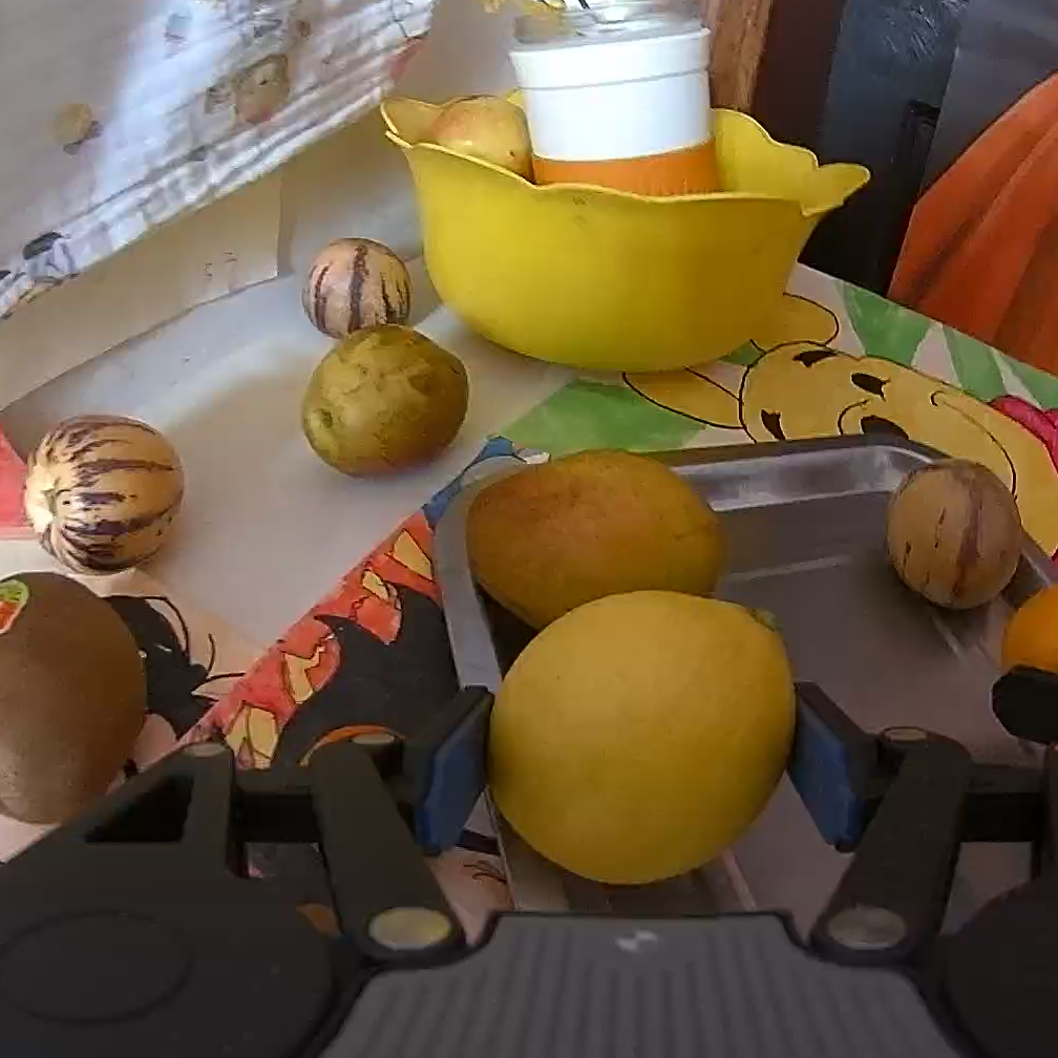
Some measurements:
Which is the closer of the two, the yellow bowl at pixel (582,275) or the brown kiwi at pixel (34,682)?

The brown kiwi

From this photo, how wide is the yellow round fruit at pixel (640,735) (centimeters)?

5.4 centimeters

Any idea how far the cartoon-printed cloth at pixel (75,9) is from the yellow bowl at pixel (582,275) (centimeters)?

21.5 centimeters

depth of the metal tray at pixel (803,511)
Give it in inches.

11.0 inches

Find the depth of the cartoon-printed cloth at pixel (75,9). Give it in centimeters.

16.0 centimeters

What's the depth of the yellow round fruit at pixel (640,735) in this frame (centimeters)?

12.2 centimeters

